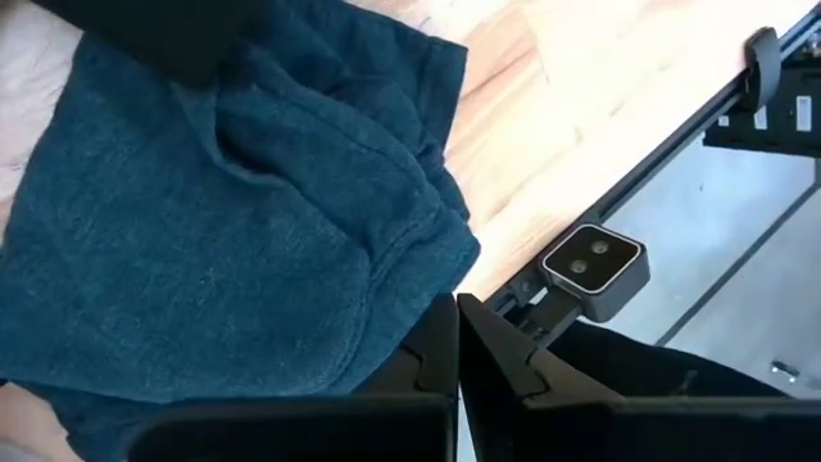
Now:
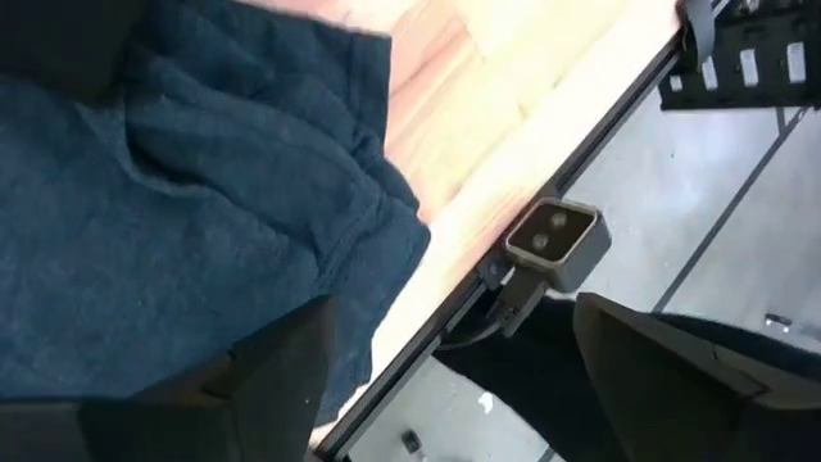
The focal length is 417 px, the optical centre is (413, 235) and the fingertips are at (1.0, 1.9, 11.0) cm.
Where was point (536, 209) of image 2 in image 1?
[577, 234]
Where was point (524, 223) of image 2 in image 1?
[562, 246]
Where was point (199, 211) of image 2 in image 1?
[266, 199]
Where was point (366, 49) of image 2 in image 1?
[442, 58]
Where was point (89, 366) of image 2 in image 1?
[148, 335]
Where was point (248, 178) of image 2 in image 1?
[320, 173]
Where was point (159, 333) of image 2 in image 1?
[216, 312]
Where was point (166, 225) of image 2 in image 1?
[233, 209]
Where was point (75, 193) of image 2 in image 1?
[156, 168]
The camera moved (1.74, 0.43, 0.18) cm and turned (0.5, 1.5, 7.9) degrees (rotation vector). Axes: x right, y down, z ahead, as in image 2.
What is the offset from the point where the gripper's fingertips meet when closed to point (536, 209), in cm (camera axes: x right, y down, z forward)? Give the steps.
Same point in image 1: (577, 234)
Lens distortion: small
Without the rotation = (577, 234) rotated by (-0.5, -1.5, -7.9) degrees = (563, 216)
Shift in x = 563 - 536 = 27 px
Pixels from centre = 563 - 413 = 150 px
Depth = (focal length * move right - pixels from centre * move ahead) / shift = (417 * 1.74 - 150 * 0.18) / 27 = (725.58 - 27) / 27 = 698.58 / 27 = 25.9 cm
Right of the camera = (x - centre x) * depth / focal length = (536 - 413) * 25.9 / 417 = 7.6 cm
Down from the camera = (y - centre y) * depth / focal length = (209 - 235) * 25.9 / 417 = -1.6 cm
From the fingertips = (right, down, depth) - fingertips = (7.6, -1.6, 25.9) - (1.0, 1.9, 11.0) = (6.6, -3.5, 14.9) cm
If I closed now, would that point be between the fingertips? no
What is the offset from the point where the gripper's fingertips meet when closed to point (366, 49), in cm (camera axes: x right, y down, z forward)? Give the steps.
Same point in image 1: (442, 58)
Lens distortion: small
Without the rotation = (442, 58) rotated by (-0.5, -1.5, -7.9) degrees = (407, 61)
Shift in x = 407 - 366 = 41 px
Pixels from centre = 407 - 413 = -6 px
Depth = (focal length * move right - pixels from centre * move ahead) / shift = (417 * 1.74 - (-6) * 0.18) / 41 = (725.58 - (-1.08)) / 41 = 726.66 / 41 = 17.7 cm
Right of the camera = (x - centre x) * depth / focal length = (366 - 413) * 17.7 / 417 = -2.0 cm
Down from the camera = (y - centre y) * depth / focal length = (49 - 235) * 17.7 / 417 = -7.9 cm
From the fingertips = (right, down, depth) - fingertips = (-2.0, -7.9, 17.7) - (1.0, 1.9, 11.0) = (-3.0, -9.8, 6.7) cm
If I closed now, would that point be between the fingertips? no
